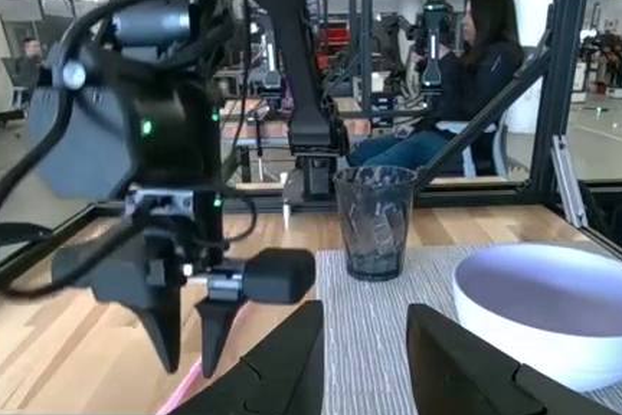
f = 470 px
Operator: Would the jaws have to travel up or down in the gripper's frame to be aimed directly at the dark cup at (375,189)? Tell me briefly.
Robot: It's down in the gripper's frame.
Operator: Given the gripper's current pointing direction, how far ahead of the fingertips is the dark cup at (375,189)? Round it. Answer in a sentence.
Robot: The approach depth from the fingertips to the dark cup at (375,189) is about 40 cm.
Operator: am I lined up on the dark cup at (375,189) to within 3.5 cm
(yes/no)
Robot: no
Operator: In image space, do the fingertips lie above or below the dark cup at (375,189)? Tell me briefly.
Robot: The fingertips appear below the dark cup at (375,189) in the picture.
